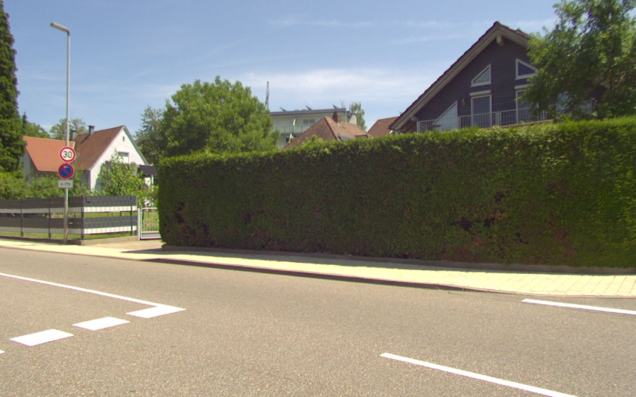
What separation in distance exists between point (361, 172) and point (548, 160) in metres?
3.65

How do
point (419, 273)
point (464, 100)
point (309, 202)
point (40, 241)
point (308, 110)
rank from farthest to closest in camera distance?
point (308, 110)
point (464, 100)
point (40, 241)
point (309, 202)
point (419, 273)

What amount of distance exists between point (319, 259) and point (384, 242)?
170 centimetres

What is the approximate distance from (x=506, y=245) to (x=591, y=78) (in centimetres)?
745

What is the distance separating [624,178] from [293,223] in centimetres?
683

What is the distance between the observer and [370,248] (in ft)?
35.7

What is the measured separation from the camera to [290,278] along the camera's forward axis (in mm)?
9700

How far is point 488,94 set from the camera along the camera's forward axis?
2291 cm

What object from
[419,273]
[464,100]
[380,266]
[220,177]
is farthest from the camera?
[464,100]

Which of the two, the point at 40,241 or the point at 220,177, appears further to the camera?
the point at 40,241

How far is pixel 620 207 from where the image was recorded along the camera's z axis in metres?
9.59

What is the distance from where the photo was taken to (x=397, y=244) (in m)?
10.5

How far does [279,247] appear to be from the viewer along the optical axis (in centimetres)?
1230

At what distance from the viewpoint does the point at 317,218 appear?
11.6m

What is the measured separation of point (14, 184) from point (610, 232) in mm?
30032

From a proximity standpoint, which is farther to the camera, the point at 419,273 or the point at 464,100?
the point at 464,100

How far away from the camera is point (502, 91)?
74.5 feet

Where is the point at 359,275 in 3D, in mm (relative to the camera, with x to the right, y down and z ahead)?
(774, 1435, 9476)

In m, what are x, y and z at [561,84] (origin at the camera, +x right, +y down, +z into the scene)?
(7.33, -3.35, 15.41)

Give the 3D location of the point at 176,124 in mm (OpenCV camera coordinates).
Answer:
(-16179, -8177, 55231)

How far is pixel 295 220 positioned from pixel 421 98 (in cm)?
1412

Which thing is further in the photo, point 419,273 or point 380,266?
point 380,266

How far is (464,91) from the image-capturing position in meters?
23.6
